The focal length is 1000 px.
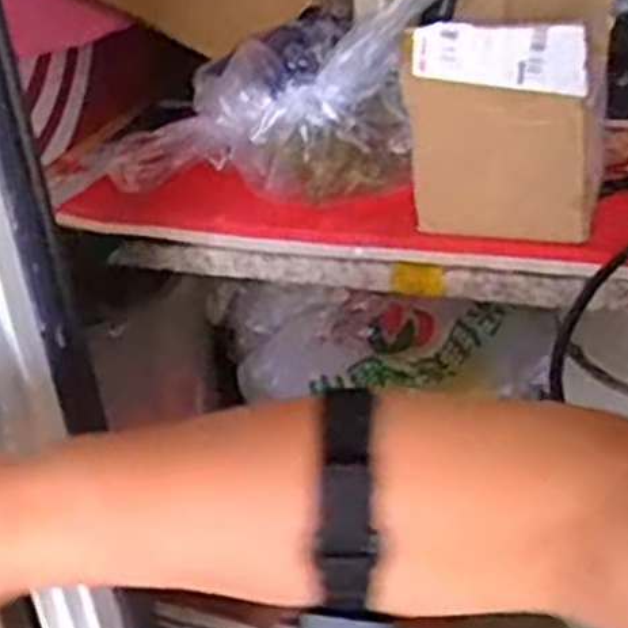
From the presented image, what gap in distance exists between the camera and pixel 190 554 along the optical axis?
34.6cm

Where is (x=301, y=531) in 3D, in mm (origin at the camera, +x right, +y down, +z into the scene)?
(-4, 74, 344)

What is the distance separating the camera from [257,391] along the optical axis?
0.76 m

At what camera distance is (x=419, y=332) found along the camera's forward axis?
0.73m

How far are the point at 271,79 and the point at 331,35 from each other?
0.05 m

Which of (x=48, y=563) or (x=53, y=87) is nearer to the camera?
(x=48, y=563)

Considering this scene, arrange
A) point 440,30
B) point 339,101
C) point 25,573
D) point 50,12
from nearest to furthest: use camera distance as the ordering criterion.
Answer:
1. point 25,573
2. point 440,30
3. point 339,101
4. point 50,12

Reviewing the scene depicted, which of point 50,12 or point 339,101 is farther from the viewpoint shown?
point 50,12

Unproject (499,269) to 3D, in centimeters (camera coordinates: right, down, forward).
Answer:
(10.0, -2.4, 54.4)

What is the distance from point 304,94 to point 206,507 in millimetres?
316

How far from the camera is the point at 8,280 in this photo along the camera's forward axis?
440 millimetres

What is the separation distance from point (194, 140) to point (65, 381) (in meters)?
0.22

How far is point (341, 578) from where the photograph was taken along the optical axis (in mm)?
349

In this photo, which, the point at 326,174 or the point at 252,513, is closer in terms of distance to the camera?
the point at 252,513

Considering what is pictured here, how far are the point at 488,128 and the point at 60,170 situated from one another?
0.33m

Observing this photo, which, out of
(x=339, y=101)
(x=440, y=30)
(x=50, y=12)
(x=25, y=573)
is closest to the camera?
(x=25, y=573)

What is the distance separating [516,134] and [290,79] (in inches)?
5.54

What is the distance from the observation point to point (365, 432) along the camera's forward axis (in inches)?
13.59

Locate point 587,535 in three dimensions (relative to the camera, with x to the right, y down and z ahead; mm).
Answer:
(88, 71, 327)

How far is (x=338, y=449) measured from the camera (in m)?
0.34

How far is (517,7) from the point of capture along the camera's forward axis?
60.8 centimetres

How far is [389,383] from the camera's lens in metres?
0.70

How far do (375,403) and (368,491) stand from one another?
0.104 ft
